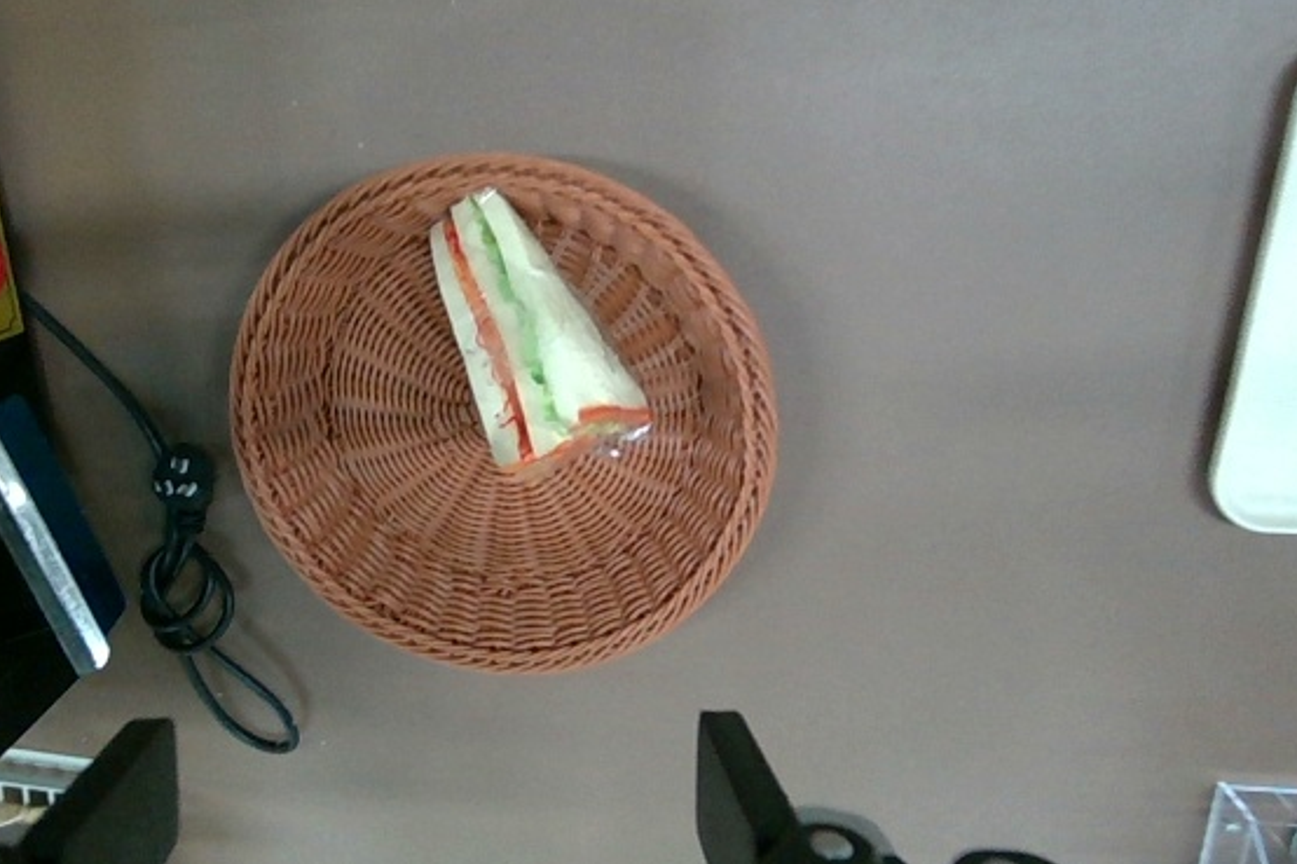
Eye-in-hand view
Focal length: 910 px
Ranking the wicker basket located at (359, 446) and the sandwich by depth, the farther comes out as the wicker basket.
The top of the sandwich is 5.1 inches above the tabletop.
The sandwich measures 2.4 inches across.
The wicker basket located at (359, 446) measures 11.3 inches across.
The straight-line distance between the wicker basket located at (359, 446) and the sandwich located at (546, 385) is 7.1 inches.
